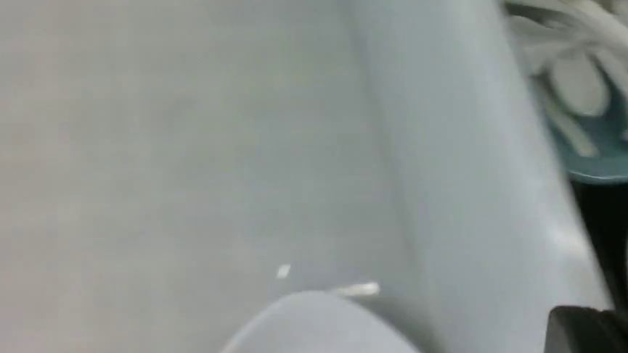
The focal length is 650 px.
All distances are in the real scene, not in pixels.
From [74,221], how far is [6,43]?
127 mm

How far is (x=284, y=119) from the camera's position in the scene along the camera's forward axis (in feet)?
1.421

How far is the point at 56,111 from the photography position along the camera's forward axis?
417mm

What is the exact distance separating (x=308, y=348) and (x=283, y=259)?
0.193 ft

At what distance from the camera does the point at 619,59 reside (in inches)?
18.18

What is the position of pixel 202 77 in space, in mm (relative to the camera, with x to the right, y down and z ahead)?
(-73, -65, 437)

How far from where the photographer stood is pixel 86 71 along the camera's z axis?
1.406 ft

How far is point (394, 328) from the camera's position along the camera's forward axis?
0.388 metres

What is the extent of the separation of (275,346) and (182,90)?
176 millimetres

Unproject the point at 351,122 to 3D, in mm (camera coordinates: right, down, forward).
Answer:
(25, -37, 440)

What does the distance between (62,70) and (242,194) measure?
0.139 m

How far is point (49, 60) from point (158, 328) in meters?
0.186

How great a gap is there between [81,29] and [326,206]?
0.196m

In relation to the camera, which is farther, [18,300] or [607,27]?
[607,27]

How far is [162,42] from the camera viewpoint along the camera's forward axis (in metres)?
0.442

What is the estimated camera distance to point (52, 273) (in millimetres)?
383

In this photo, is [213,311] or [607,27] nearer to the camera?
[213,311]

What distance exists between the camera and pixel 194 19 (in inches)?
17.71

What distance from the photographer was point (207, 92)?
433 mm

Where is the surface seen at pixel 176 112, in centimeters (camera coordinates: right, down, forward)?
(-8.8, -4.1, 42.6)
